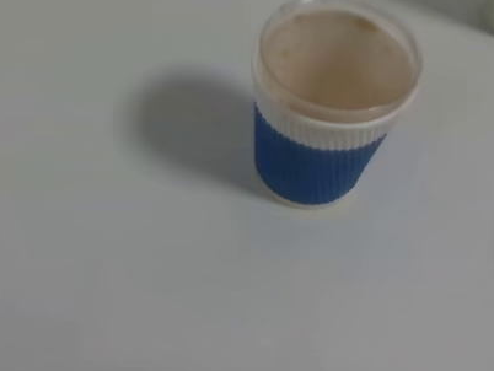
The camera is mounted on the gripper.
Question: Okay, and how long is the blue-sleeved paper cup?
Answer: 108mm.

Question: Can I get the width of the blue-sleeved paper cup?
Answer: 70mm.

